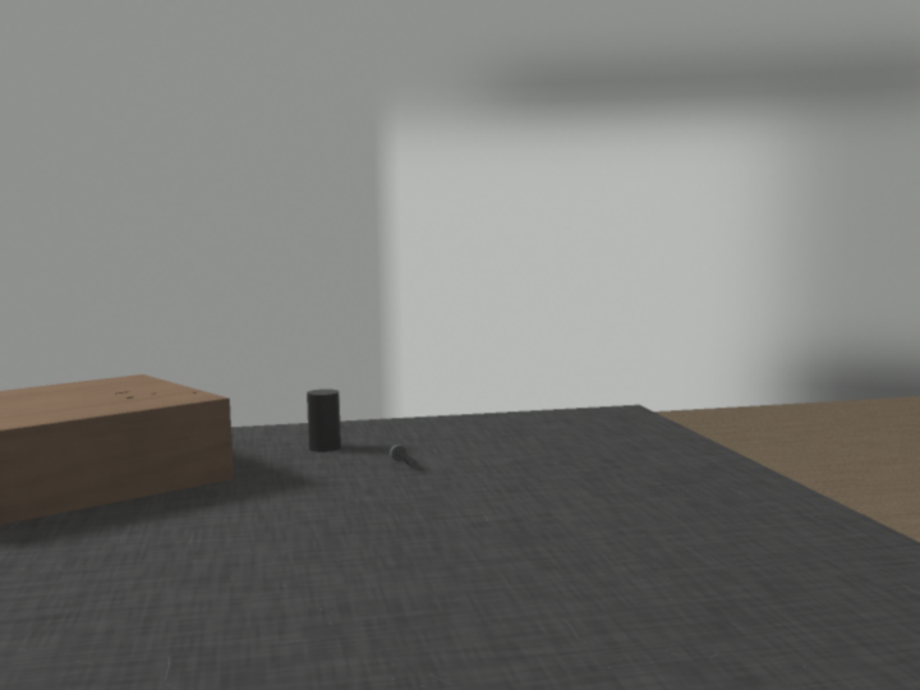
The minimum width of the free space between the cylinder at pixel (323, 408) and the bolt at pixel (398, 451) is 5.5 cm.
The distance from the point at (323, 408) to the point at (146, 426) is 15.1 cm.
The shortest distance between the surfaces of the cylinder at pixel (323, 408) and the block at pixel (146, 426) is 8.3 cm.
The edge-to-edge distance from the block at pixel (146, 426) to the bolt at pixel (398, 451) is 11.3 cm.
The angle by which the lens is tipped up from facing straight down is 82 deg.
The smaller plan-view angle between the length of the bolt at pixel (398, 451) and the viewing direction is 21 deg.
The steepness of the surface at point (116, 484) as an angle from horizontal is 90 deg.
